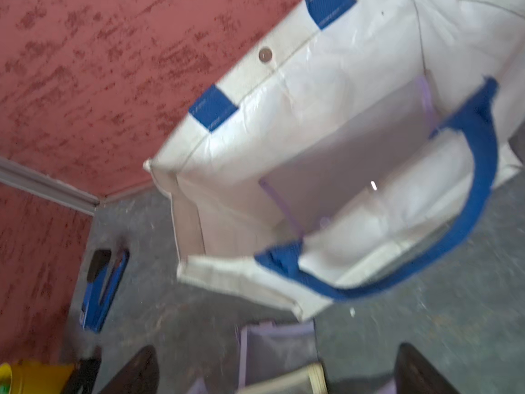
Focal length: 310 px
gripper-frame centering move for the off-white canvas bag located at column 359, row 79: 9.5 centimetres right, 3.9 centimetres up
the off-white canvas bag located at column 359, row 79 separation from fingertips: 31.0 centimetres
